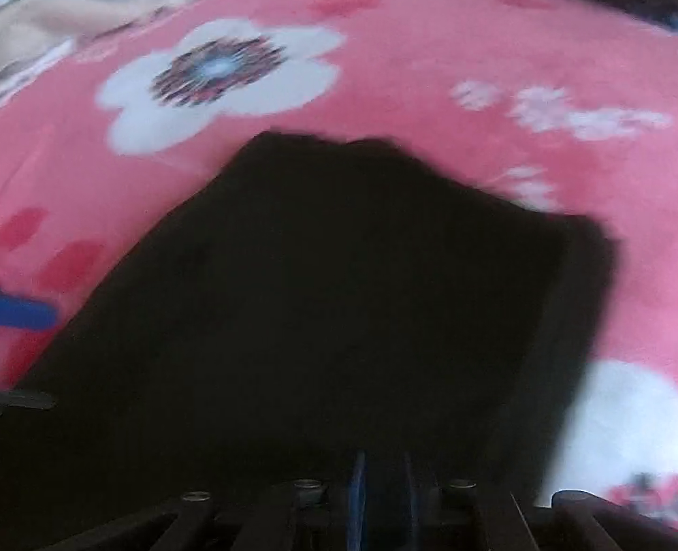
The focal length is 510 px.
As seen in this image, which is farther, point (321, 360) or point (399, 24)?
point (399, 24)

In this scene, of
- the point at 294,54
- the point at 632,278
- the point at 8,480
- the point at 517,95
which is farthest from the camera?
the point at 294,54

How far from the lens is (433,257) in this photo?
240 mm

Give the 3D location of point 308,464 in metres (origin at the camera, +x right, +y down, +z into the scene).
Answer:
(-0.012, 0.071, 0.181)

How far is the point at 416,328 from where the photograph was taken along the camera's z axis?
216 mm

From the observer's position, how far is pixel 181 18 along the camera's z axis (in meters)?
0.570

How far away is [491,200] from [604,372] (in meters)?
0.107

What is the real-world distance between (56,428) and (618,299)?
0.284 metres

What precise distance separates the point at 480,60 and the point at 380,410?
35.3 cm

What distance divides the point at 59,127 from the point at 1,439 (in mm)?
322

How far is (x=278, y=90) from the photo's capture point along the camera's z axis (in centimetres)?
40.3

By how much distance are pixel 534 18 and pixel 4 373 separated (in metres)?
0.607

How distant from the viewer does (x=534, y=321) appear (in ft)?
0.678

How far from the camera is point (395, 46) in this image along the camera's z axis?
1.466ft

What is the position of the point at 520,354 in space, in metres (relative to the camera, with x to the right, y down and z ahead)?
(0.075, 0.032, 0.198)

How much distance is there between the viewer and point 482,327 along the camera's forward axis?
0.210 m

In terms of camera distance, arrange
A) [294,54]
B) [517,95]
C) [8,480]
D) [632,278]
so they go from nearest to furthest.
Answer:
1. [8,480]
2. [632,278]
3. [517,95]
4. [294,54]

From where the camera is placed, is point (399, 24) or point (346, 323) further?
point (399, 24)

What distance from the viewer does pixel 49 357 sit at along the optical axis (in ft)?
0.769

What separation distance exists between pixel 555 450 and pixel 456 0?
563 mm

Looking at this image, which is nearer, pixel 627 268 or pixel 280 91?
pixel 627 268

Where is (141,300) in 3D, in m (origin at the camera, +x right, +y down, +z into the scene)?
(-0.104, 0.011, 0.249)

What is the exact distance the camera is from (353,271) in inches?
9.48
